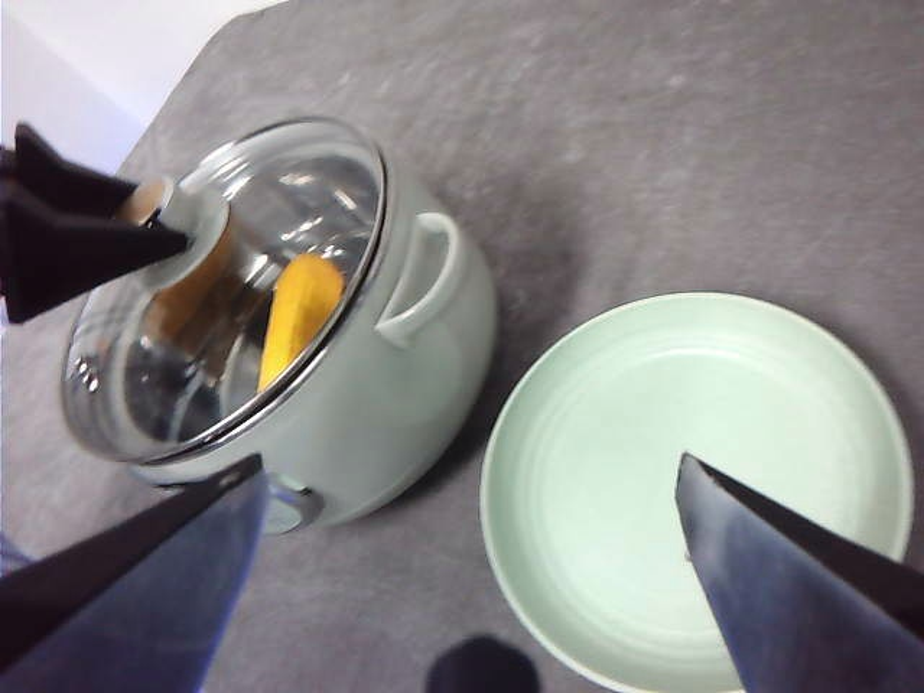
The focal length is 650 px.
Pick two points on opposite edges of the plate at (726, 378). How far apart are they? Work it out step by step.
Real size: about 19.8 cm
Edge pixels: (521, 619), (849, 351)
Size in pixels = sqrt((849 - 521)^2 + (619 - 351)^2) = 424 px
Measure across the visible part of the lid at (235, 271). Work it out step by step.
Real size: about 22.8 cm
Edge pixels: (125, 459), (325, 120)
Size in pixels = sqrt((325 - 125)^2 + (459 - 120)^2) = 394 px
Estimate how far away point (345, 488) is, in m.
0.367
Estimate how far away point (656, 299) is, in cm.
36.3
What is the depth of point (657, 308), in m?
0.363
